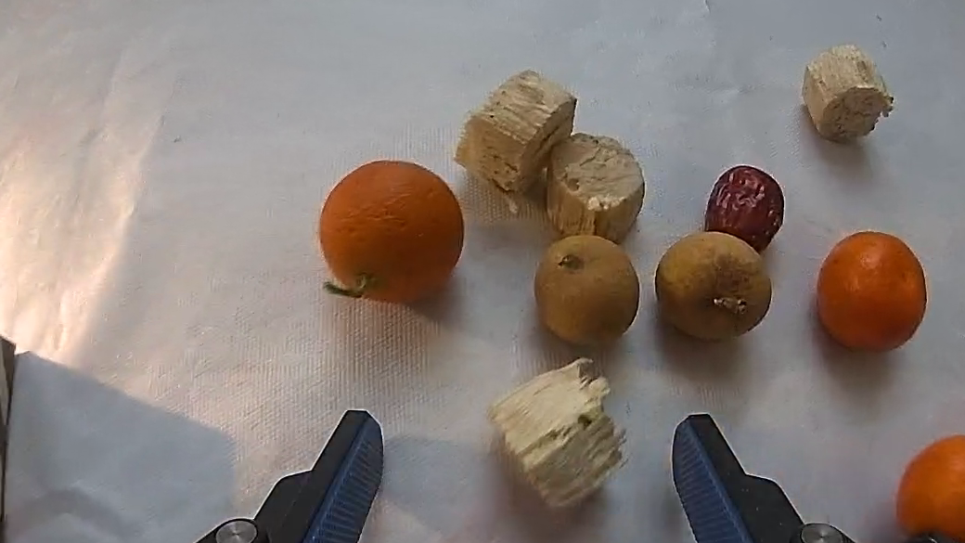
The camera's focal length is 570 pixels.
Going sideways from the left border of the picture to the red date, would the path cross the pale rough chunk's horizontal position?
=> Yes
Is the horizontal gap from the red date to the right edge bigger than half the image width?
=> No
